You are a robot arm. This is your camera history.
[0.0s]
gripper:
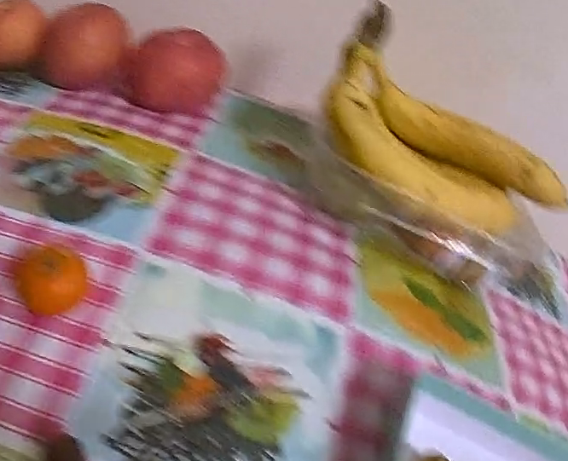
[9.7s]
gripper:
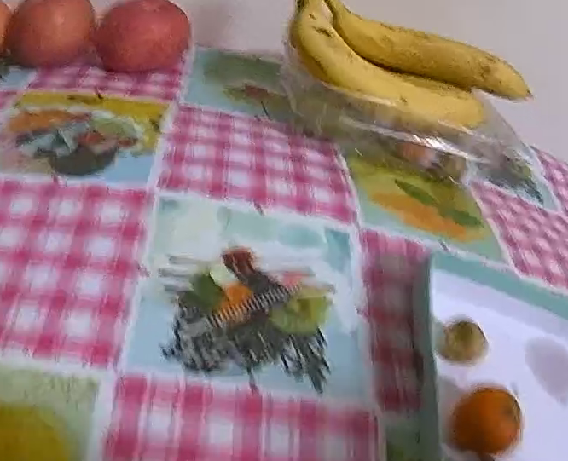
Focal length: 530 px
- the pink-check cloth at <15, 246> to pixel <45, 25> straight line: 230 mm
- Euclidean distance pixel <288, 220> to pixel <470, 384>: 138 mm
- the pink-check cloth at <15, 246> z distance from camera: 251 mm
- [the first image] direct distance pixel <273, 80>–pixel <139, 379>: 337 mm
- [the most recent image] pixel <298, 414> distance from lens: 222 mm
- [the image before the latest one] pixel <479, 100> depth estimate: 457 mm
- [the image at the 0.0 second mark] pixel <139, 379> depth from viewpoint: 225 mm
